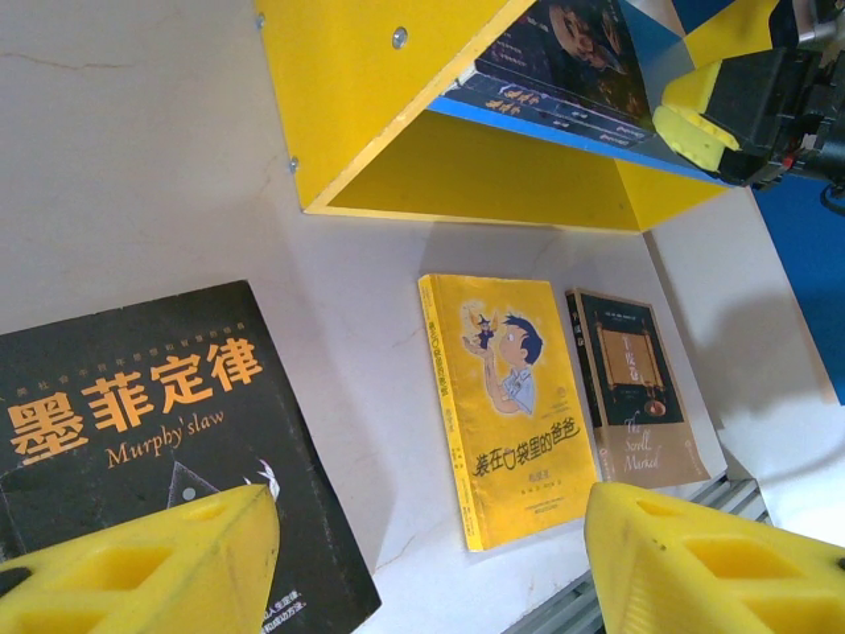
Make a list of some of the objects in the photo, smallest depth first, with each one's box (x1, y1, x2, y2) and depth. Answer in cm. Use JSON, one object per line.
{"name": "black book", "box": [0, 281, 380, 634], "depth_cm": 24.9}
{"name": "black book", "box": [445, 0, 654, 147], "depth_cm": 33.8}
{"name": "yellow book", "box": [419, 275, 597, 551], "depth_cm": 40.9}
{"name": "brown book", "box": [568, 289, 709, 487], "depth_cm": 53.3}

